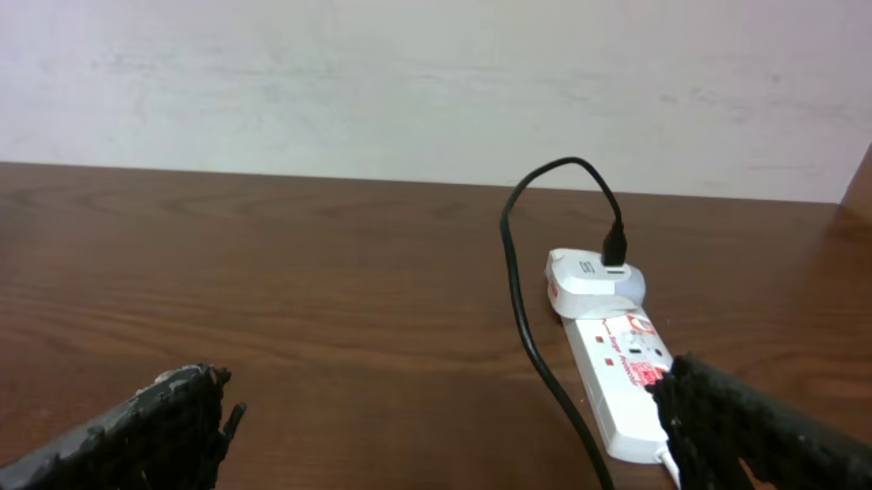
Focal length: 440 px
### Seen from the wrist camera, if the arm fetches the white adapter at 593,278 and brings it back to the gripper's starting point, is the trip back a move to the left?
yes

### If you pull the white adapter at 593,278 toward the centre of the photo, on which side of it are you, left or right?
left

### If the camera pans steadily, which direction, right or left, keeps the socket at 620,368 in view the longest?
right

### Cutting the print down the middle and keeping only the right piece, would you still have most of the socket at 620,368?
yes

